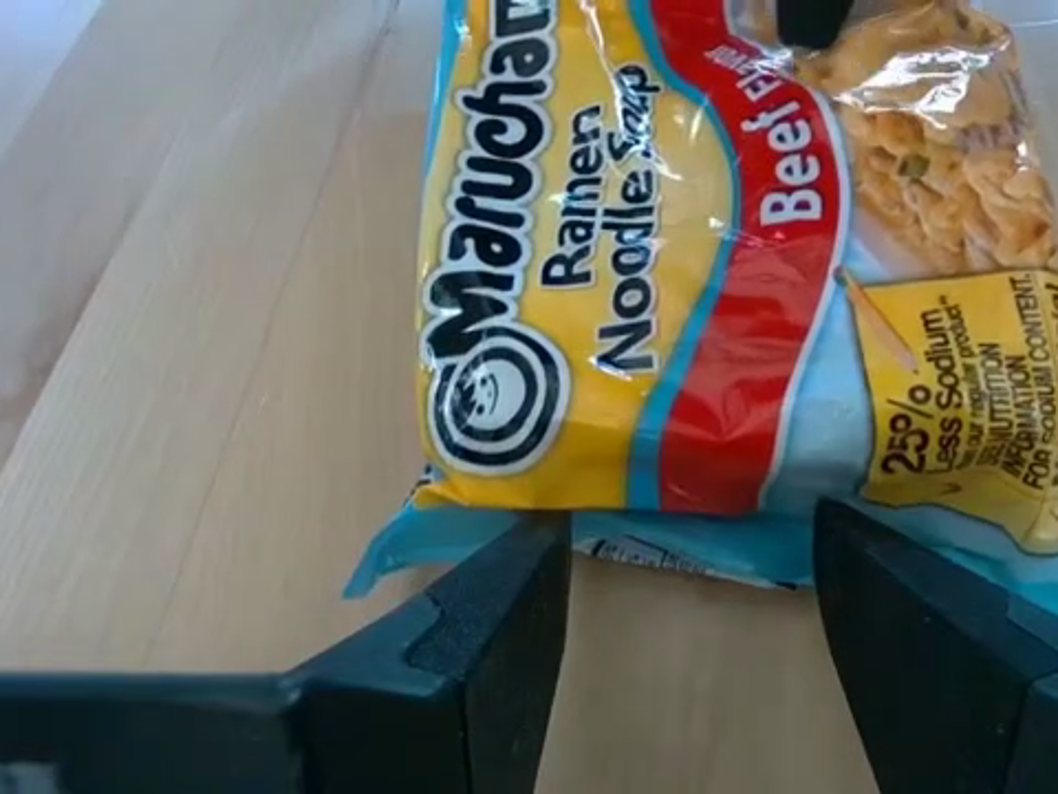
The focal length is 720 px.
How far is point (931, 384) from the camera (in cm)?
9.6
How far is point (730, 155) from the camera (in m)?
0.114
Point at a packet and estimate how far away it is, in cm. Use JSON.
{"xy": [757, 327], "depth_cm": 10.1}
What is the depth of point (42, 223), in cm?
18.2
